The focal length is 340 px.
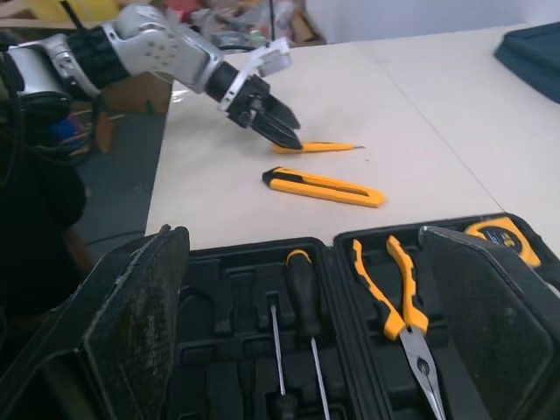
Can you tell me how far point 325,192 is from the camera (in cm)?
38.6

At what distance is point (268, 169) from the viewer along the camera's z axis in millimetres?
429

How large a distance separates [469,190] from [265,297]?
26.7cm

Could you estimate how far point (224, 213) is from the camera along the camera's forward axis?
0.38 m

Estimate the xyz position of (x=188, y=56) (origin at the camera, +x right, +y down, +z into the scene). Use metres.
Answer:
(-0.099, -0.172, 0.383)

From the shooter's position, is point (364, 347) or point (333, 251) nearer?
point (364, 347)

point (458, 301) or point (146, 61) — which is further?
point (146, 61)

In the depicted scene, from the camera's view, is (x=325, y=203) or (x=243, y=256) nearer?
(x=243, y=256)

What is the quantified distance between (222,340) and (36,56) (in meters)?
0.33

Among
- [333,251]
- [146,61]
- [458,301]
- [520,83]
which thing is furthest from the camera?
[520,83]

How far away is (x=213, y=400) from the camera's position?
23.6 cm

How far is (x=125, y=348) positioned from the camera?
0.199 ft

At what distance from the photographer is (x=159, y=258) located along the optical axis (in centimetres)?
7.7

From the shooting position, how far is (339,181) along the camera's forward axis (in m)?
0.40

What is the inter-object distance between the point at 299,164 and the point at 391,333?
0.780 ft

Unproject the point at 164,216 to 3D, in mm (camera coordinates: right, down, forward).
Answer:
(-126, 7, 383)

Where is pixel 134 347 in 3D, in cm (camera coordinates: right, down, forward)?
(-2.6, 2.5, 6.3)

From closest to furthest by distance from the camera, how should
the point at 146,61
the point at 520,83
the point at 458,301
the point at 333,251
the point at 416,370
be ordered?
the point at 458,301 → the point at 416,370 → the point at 333,251 → the point at 146,61 → the point at 520,83

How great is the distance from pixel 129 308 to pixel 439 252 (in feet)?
0.25

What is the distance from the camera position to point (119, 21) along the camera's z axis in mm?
360

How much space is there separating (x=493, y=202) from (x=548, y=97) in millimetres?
284

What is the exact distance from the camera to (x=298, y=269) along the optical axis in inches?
11.68

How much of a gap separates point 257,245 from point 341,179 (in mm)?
146
